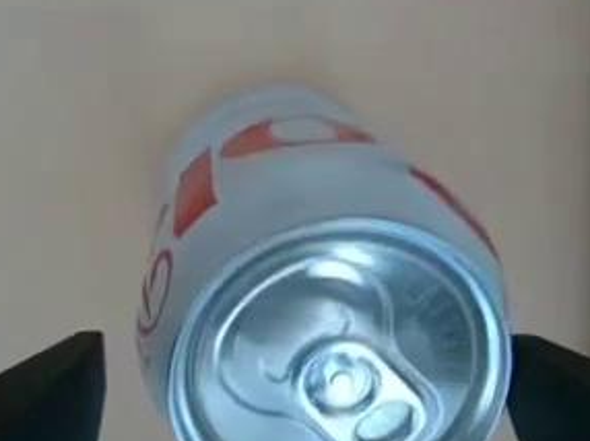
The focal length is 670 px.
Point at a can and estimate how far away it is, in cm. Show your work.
Location: (324, 330)
Edge pixels: (147, 272), (508, 349)
Apparent span = √((508 − 147)² + (349 − 272)²) = 369 px
Actual span ≈ 6.0 cm
Distance from the camera = focal length × actual span / apparent span = 670 × 6.0 / 369 = 10.9 cm
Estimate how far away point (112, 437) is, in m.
0.233
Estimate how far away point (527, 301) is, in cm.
22.4
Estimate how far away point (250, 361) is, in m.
0.105
